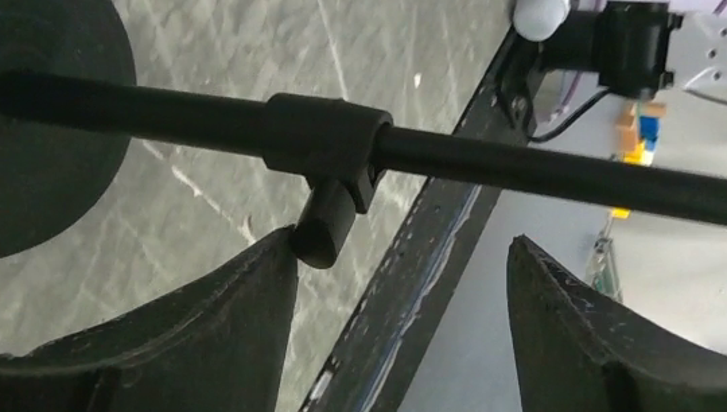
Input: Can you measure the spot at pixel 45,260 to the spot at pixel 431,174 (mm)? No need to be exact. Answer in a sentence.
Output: Going straight from the spot at pixel 45,260 to the spot at pixel 431,174 covers 183 mm.
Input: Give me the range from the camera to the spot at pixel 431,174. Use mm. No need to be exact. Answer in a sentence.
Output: From the look of it, the spot at pixel 431,174 is 149 mm from the camera.
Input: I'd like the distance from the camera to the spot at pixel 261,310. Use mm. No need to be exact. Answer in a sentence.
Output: The spot at pixel 261,310 lies at roughly 116 mm from the camera.
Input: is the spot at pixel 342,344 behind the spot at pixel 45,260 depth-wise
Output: yes
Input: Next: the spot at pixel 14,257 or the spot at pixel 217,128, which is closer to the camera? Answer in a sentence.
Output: Of the spot at pixel 14,257 and the spot at pixel 217,128, the shallower in depth is the spot at pixel 217,128.
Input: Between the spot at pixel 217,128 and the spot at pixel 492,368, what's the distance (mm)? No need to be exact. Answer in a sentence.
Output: The 3D distance between the spot at pixel 217,128 and the spot at pixel 492,368 comes to 581 mm.
